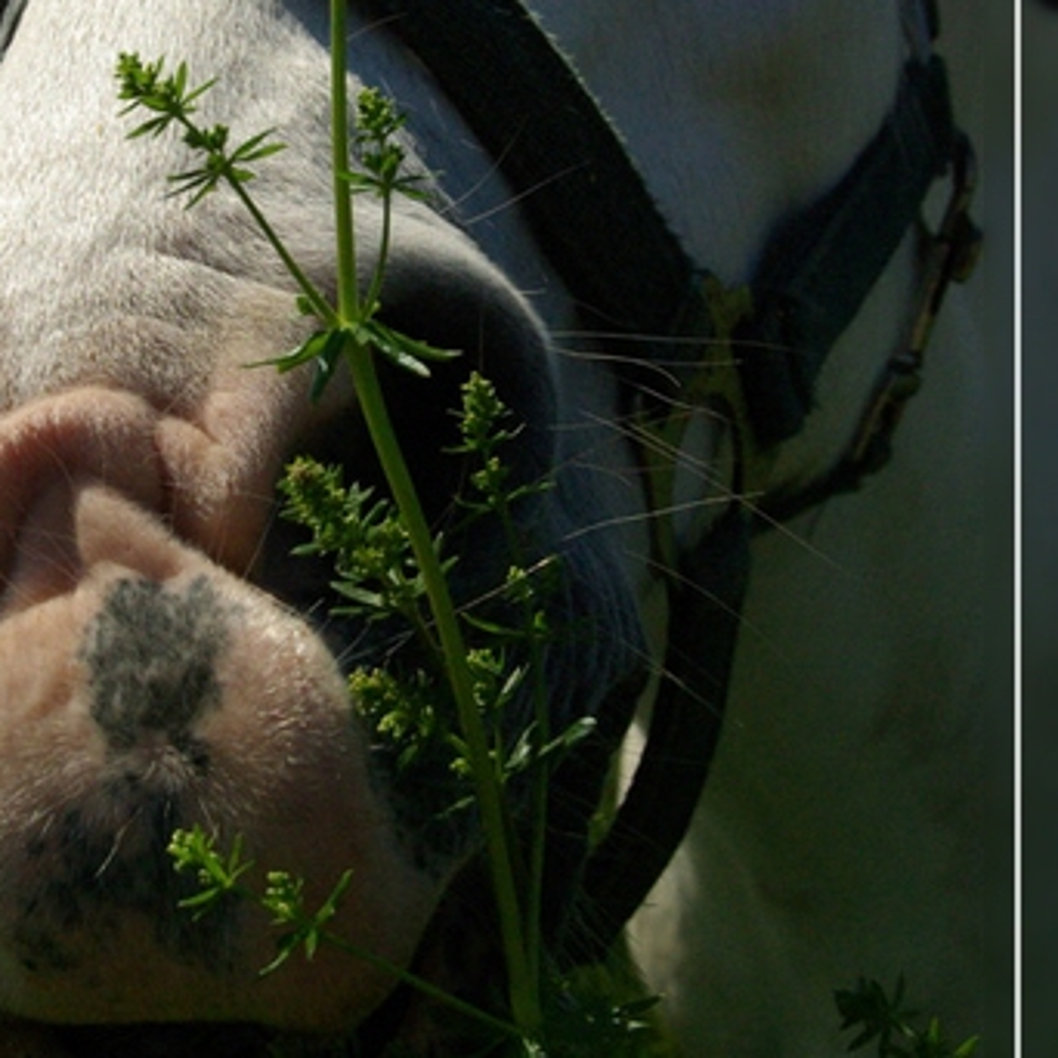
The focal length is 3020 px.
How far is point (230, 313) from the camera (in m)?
0.52
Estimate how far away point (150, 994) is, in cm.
51.8
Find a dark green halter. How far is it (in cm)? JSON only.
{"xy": [595, 218], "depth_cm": 59.2}
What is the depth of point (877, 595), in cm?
77.8
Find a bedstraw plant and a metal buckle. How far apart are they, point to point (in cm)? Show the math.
Bedstraw plant: pixel (391, 533), depth ~ 51.0 cm
Metal buckle: pixel (929, 295), depth ~ 73.1 cm
Difference in the image plane ~ 13.9 cm
Depth difference = 73.1 - 51.0 = 22.1 cm
Straight-line distance = sqrt(difference in the image plane**2 + depth difference**2) = sqrt(13.9**2 + 22.1**2) = 26.1 cm
